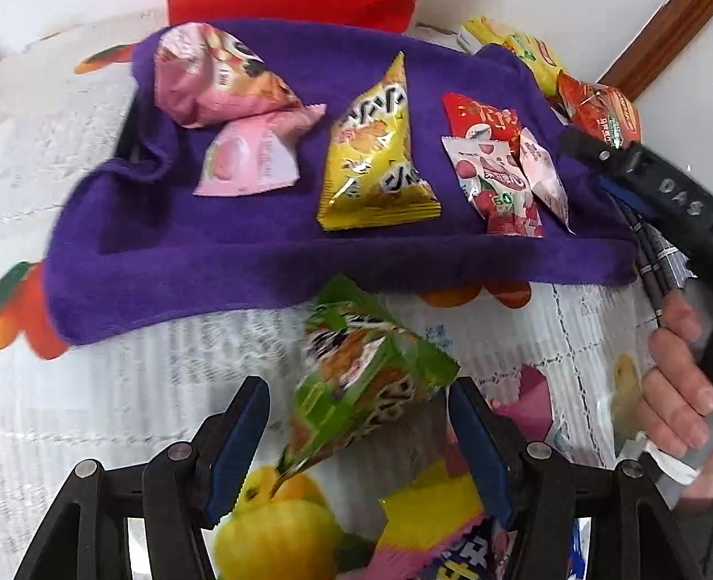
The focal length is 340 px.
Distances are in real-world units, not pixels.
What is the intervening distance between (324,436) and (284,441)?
0.134ft

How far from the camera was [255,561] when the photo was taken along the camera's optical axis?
0.101m

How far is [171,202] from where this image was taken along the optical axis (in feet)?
0.486

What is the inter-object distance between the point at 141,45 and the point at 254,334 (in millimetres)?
222

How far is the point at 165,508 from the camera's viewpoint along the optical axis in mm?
52

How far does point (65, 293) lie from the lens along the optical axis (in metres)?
0.098

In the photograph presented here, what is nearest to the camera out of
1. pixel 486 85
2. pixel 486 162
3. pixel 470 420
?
pixel 470 420

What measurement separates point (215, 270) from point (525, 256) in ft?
0.491

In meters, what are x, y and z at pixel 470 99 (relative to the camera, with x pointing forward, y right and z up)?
(0.232, 0.090, 0.151)

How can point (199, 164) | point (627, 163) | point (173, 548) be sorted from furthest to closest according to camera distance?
point (199, 164)
point (627, 163)
point (173, 548)

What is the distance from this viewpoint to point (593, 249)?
7.00 inches

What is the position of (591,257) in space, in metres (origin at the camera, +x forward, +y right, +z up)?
(0.185, 0.153, 0.022)

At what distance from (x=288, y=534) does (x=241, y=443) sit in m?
0.060

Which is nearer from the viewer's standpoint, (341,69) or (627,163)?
(627,163)

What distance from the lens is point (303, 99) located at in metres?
0.204

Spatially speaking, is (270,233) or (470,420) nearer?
(470,420)

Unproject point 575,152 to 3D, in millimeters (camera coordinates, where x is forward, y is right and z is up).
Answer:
(157, 126, 80)

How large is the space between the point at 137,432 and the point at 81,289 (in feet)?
0.200

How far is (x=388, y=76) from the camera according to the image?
14.1cm

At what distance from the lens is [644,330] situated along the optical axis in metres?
0.219

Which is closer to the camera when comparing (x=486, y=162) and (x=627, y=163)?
(x=627, y=163)

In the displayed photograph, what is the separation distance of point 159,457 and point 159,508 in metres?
0.018

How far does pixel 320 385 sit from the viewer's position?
0.095 meters
